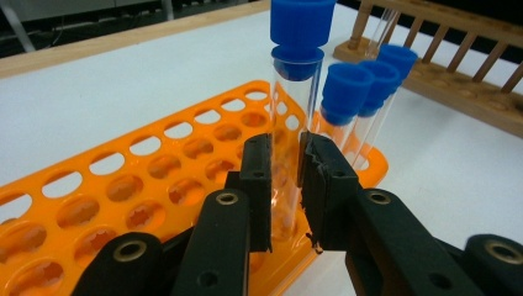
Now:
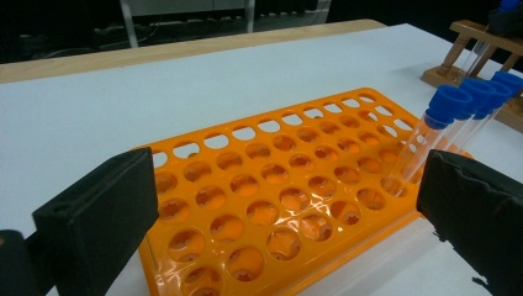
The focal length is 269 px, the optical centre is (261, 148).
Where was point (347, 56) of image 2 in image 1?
[251, 40]
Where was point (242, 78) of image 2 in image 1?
[116, 87]
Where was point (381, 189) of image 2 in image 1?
hidden
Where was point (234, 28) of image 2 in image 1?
[155, 23]
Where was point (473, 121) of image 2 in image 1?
[361, 120]
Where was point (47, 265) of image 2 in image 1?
on the gripper
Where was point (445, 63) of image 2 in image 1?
[354, 36]
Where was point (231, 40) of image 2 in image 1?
[114, 39]
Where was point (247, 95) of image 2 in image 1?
[120, 110]
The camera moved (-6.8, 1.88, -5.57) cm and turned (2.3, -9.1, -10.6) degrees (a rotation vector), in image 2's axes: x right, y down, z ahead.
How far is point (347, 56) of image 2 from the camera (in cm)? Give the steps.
Same point in image 1: (251, 40)
Lens distortion: small
With the camera's turn undone = (251, 40) rotated by (-2.3, 9.1, 10.6) degrees = (313, 55)
Parallax in x = 313 - 347 = -34 px
Pixels from centre = 313 - 261 = 52 px
Depth = (focal length · move right - pixels from centre · move ahead) / parallax = (269 · (-6.8) - 52 · (-5.57)) / (-34) = (-1829.2 - (-289.64)) / (-34) = -1539.56 / (-34) = 45.3 cm
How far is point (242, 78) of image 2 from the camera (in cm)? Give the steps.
Same point in image 1: (116, 87)
Lens distortion: small
With the camera's turn undone = (116, 87) rotated by (-2.3, 9.1, 10.6) degrees = (179, 82)
Parallax in x = 179 - 242 = -63 px
Pixels from centre = 179 - 261 = -82 px
Depth = (focal length · move right - pixels from centre · move ahead) / parallax = (269 · (-6.8) - (-82) · (-5.57)) / (-63) = (-1829.2 - 456.74) / (-63) = -2285.94 / (-63) = 36.3 cm
